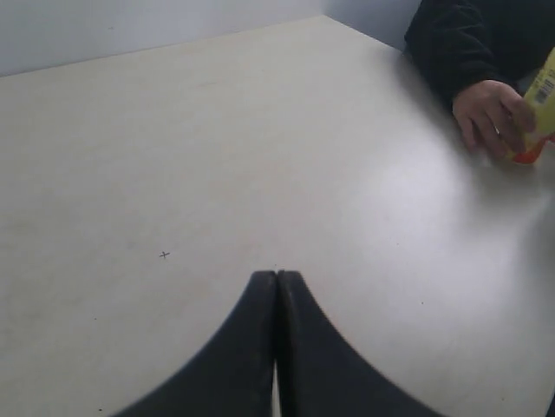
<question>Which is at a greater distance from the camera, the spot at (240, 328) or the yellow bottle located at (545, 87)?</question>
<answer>The yellow bottle located at (545, 87).</answer>
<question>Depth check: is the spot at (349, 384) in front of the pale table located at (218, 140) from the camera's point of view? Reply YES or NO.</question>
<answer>YES.</answer>
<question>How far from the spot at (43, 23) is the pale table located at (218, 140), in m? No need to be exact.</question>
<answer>Around 0.30 m.</answer>
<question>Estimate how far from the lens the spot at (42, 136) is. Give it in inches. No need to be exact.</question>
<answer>Around 20 in.</answer>
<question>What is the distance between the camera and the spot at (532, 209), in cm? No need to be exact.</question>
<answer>Around 55 cm.</answer>
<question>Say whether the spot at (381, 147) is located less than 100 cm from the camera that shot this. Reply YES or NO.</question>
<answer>YES.</answer>
